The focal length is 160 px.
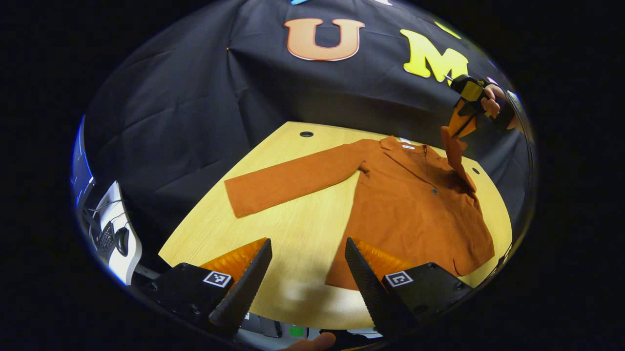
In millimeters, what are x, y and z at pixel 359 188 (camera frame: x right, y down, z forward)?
(112, 27, 347)

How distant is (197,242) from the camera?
20.7 cm

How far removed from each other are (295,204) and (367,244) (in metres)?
0.202

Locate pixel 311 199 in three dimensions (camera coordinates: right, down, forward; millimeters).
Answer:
(1, 48, 322)

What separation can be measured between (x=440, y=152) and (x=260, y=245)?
76.9 cm

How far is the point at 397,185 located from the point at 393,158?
14.1 centimetres

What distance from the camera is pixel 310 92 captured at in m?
0.540

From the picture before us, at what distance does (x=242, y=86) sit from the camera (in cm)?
55.6

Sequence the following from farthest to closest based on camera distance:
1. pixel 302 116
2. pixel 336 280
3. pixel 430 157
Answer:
pixel 302 116 > pixel 430 157 > pixel 336 280

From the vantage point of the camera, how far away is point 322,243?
0.240 m

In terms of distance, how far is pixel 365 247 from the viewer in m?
0.120

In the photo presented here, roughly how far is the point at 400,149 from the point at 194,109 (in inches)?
33.57

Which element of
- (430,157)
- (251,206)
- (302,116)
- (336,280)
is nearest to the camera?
(336,280)

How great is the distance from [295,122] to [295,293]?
72.6 cm

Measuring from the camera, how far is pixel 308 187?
0.347m

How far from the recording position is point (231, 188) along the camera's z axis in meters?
0.326

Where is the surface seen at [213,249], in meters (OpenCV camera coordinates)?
(-0.169, 0.139, 0.206)

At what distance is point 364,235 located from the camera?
0.821 feet

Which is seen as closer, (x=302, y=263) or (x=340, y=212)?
(x=302, y=263)

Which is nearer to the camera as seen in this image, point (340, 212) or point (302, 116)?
point (340, 212)

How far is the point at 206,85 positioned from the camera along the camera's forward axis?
1.449ft

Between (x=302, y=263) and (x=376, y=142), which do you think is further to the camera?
(x=376, y=142)

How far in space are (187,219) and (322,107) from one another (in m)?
0.633
